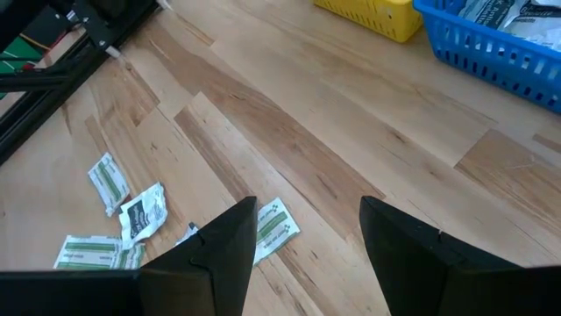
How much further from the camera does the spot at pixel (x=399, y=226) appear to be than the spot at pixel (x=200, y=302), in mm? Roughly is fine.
roughly 24 millimetres
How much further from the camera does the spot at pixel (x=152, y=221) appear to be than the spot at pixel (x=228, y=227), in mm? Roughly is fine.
roughly 194 millimetres
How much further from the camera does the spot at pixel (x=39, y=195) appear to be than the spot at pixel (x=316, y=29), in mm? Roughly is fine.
roughly 80 millimetres
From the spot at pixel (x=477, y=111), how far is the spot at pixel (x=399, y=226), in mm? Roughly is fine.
roughly 169 millimetres
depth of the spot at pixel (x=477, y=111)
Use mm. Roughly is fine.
roughly 199 millimetres
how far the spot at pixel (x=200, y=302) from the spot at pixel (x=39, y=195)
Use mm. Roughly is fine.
roughly 447 millimetres
